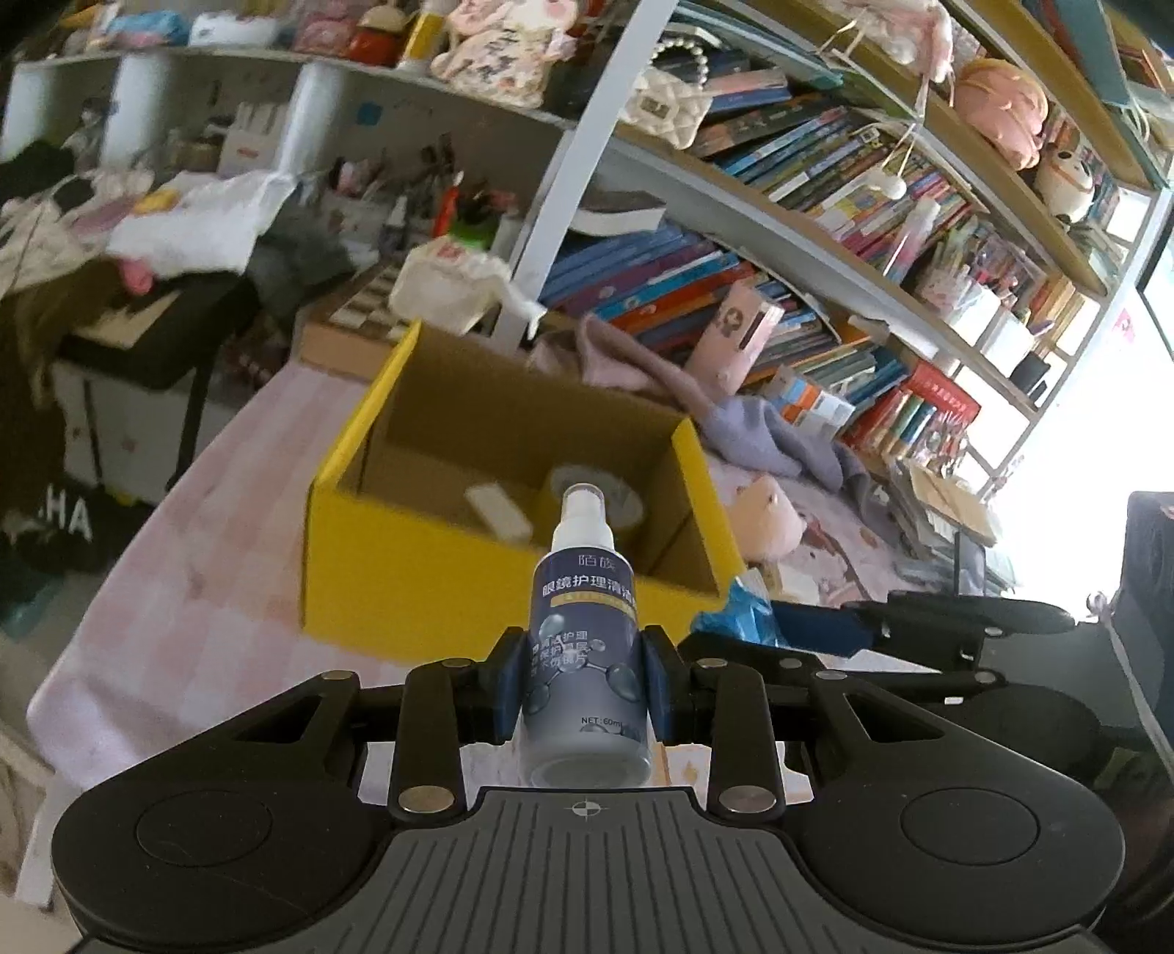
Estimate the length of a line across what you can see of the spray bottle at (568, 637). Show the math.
Actual span ~ 2.8 cm
Endpoints: (526, 639), (637, 634)
Span in pixels = sqrt((637 - 526)**2 + (639 - 634)**2) = 111 px
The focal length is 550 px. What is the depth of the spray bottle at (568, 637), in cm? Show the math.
Distance from the camera = focal length * actual span / span in pixels = 550 * 2.8 / 111 = 13.9 cm
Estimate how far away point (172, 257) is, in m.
0.426
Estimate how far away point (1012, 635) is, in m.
0.155
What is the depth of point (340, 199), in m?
0.687
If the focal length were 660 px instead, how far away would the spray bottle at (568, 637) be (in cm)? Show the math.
Distance from the camera = focal length * actual span / span in pixels = 660 * 2.8 / 111 = 16.6 cm
